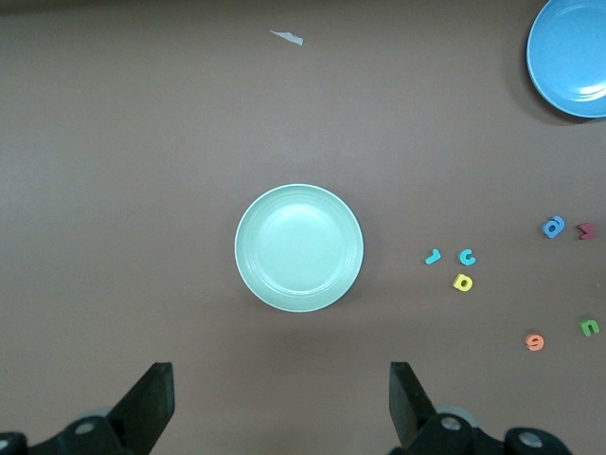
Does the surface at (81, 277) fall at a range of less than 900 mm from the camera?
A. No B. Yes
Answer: B
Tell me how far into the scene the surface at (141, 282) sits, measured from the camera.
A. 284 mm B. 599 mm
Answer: B
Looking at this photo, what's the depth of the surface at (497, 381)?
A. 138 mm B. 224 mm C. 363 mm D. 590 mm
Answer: D
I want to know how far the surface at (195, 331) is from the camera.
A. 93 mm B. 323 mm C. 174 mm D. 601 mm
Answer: D
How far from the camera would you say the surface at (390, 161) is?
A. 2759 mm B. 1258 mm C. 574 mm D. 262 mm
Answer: C
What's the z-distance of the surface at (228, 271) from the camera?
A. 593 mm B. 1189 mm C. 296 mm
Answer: A
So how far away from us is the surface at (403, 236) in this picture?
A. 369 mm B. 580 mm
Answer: B
